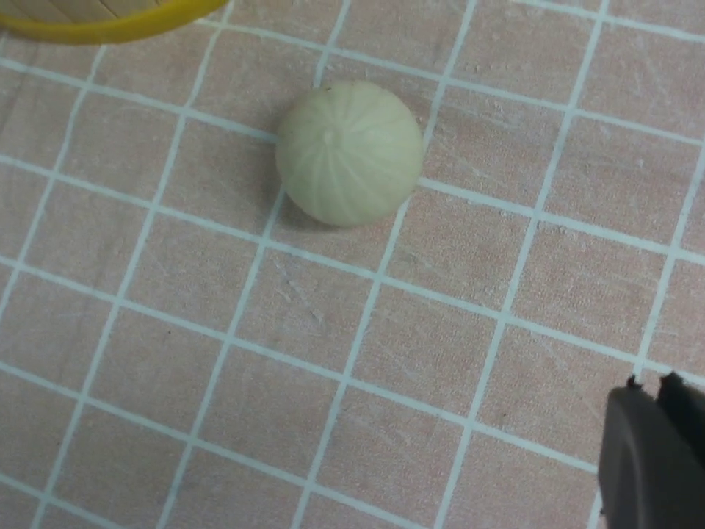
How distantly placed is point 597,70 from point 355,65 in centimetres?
9.4

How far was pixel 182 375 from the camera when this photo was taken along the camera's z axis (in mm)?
264

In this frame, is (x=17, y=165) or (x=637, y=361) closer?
(x=637, y=361)

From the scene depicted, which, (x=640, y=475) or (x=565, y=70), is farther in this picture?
(x=565, y=70)

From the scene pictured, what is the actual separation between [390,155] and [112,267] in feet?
0.417

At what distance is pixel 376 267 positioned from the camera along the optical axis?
25.5 centimetres

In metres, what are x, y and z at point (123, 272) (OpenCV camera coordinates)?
(-0.093, 0.003, 0.277)

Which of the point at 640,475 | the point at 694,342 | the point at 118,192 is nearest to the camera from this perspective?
the point at 640,475

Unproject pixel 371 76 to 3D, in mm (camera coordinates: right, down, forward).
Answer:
(8, -75, 269)

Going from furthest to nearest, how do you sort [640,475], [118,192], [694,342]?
1. [118,192]
2. [694,342]
3. [640,475]

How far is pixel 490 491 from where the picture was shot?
9.13 inches

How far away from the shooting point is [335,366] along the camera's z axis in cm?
25.1

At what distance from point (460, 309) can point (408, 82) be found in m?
0.093

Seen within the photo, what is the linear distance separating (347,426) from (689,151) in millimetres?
161

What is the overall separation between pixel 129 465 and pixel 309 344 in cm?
8.4

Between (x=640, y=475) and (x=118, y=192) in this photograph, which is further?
(x=118, y=192)

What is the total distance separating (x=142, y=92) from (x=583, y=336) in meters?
0.205

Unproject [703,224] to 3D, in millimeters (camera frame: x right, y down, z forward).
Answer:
(125, -14, 233)

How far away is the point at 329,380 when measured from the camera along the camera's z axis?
251 millimetres

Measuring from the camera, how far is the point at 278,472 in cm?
24.9

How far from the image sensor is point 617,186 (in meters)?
0.241

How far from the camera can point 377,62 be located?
0.270 meters

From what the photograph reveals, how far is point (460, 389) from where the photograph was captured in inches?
9.45
